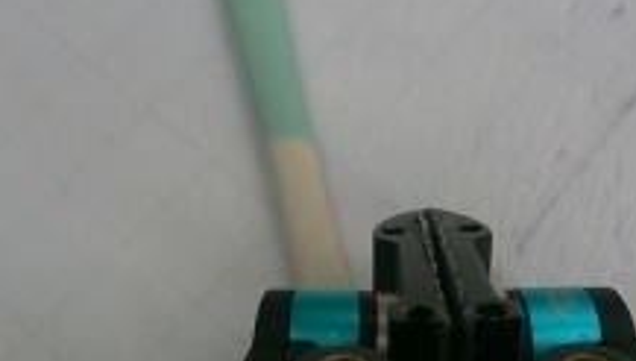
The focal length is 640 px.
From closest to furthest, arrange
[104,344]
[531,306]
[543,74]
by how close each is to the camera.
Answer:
[531,306] → [104,344] → [543,74]

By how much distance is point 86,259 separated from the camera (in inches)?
4.96

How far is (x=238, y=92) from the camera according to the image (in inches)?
5.59

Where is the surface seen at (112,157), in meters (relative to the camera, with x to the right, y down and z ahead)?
(-0.042, -0.005, 0.136)

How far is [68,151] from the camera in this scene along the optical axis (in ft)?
0.45

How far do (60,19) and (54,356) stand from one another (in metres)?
0.08

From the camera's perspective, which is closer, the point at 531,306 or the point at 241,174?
the point at 531,306

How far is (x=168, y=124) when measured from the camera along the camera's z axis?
0.456ft

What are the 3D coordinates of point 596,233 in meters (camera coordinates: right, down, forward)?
(0.055, 0.010, 0.122)

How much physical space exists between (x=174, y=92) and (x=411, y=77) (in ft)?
0.17

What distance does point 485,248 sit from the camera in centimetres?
9.2

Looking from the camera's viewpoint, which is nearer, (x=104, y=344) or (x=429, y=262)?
(x=429, y=262)

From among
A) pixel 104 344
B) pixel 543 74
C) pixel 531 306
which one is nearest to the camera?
pixel 531 306

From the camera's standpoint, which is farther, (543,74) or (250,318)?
(543,74)

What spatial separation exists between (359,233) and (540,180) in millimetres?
39

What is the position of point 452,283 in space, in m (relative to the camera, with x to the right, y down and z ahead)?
(0.017, 0.013, 0.081)

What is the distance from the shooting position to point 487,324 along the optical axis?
0.235 ft

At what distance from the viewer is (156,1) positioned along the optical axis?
0.509ft

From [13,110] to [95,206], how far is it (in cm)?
3.1

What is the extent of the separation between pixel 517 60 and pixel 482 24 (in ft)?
0.04

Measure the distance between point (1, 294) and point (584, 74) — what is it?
0.13 meters

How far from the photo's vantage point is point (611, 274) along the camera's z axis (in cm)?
11.8

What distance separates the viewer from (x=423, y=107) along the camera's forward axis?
0.451 feet
